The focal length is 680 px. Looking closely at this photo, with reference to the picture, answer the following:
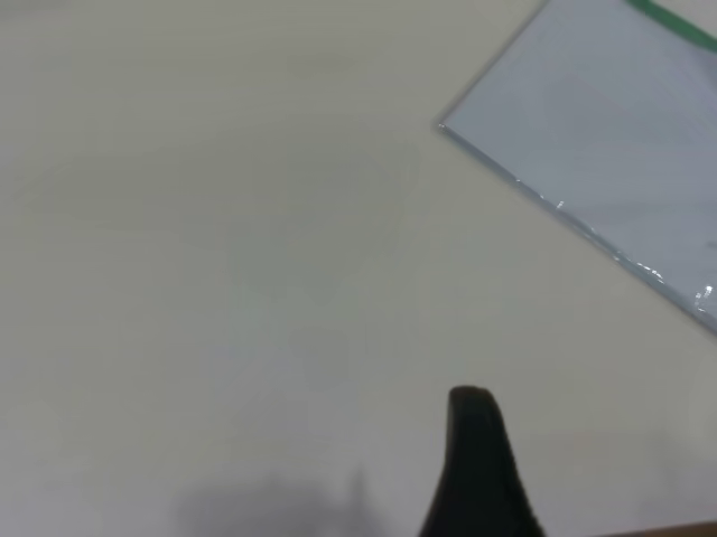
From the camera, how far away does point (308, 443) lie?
496mm

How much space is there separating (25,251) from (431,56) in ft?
1.219

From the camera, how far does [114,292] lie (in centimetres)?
52.1

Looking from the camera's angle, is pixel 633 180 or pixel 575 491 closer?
pixel 575 491

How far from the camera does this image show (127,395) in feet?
1.634

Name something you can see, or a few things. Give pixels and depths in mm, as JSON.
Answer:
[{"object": "bag", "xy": [627, 134], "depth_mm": 596}]

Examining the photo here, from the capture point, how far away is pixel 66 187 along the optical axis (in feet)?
1.788

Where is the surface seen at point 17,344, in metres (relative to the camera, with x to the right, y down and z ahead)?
(-0.254, 0.049, 0.504)

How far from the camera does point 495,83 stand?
0.604 metres

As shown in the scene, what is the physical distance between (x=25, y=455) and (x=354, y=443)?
22.9 centimetres

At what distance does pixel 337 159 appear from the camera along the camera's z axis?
570 mm

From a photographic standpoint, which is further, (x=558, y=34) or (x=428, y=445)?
(x=558, y=34)

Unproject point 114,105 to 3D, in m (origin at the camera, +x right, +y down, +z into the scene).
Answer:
(-0.207, -0.141, 0.571)

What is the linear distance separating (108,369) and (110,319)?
38 mm

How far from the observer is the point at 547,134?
1.937 ft

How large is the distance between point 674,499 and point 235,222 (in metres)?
0.390

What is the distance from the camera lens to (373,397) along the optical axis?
510 mm

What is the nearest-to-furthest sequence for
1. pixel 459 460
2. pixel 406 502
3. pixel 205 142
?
pixel 459 460, pixel 406 502, pixel 205 142
